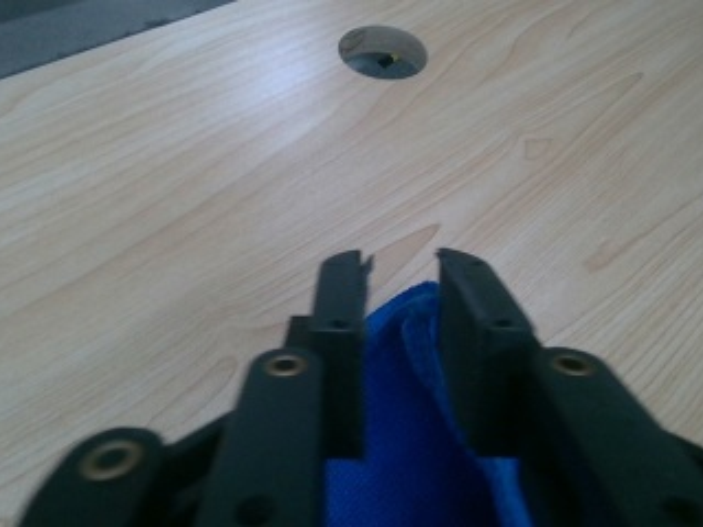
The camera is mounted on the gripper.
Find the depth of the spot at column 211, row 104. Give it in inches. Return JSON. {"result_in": 9.0}
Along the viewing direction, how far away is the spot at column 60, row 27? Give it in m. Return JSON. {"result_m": 1.175}
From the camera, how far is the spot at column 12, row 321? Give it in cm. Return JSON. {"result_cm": 16.1}
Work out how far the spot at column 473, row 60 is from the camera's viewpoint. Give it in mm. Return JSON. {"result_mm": 265}
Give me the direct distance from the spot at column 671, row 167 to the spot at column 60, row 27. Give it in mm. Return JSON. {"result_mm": 1399}
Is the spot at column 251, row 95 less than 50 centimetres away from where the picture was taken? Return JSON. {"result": true}
